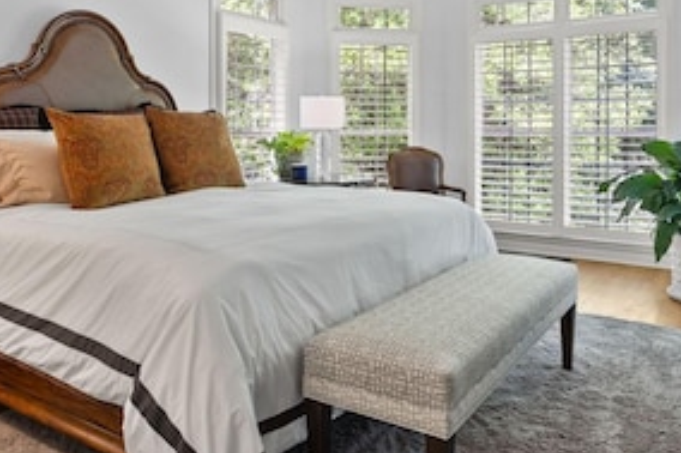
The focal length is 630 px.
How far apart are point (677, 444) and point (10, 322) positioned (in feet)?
8.36

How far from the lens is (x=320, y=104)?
5.27m

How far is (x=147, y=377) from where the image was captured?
2.03m

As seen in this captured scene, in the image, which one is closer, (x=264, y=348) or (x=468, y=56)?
(x=264, y=348)

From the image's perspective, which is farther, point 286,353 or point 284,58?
point 284,58

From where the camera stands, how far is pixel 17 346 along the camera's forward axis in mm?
2484

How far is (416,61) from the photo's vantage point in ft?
19.6

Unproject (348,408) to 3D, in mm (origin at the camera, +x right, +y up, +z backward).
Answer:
(29, -545, -2101)

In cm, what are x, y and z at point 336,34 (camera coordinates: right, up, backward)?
(-3, 186, -586)

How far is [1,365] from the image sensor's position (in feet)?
8.76

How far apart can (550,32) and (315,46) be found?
2.17 metres

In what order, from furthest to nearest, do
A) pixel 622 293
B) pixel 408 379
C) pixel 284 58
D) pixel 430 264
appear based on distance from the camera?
pixel 284 58, pixel 622 293, pixel 430 264, pixel 408 379

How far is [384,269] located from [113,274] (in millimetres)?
1032

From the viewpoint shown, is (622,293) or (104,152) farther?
(622,293)

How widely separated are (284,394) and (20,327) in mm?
1067

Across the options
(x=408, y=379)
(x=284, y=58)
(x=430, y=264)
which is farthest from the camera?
(x=284, y=58)

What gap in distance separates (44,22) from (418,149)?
316 centimetres

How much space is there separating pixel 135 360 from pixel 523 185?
4.47m

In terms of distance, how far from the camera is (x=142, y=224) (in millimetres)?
2530

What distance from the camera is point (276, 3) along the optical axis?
18.2 ft

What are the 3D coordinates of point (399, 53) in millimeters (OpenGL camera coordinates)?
(576, 1707, -5975)

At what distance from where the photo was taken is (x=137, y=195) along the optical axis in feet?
10.7

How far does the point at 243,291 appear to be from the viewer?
2.02m
